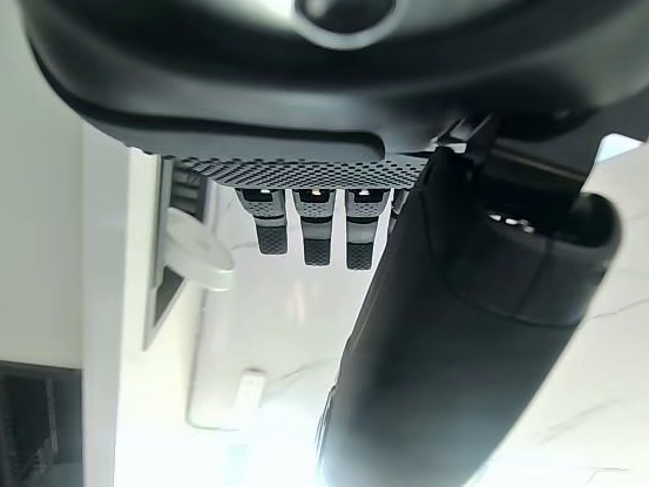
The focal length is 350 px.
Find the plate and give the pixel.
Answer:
(197, 257)

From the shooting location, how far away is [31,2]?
0.149 feet

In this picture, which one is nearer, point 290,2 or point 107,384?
point 290,2

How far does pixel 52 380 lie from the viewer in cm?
42.8

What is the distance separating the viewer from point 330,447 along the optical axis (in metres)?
0.08

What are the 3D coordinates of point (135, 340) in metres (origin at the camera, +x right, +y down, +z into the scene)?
(-0.233, 0.121, 0.450)

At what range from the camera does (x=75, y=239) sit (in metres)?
0.37

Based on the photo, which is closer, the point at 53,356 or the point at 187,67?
the point at 187,67

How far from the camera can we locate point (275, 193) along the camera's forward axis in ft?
0.47

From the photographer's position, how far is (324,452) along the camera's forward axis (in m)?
0.08

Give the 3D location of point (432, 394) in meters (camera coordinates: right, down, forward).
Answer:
(0.019, 0.026, 0.060)

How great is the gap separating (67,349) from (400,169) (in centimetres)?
47.7

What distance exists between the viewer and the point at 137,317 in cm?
43.5

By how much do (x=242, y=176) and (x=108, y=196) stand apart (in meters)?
0.28

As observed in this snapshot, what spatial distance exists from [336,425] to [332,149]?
5.7 cm

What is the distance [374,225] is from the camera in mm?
171

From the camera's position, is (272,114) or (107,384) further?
(107,384)

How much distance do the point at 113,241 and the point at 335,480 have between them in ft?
1.11
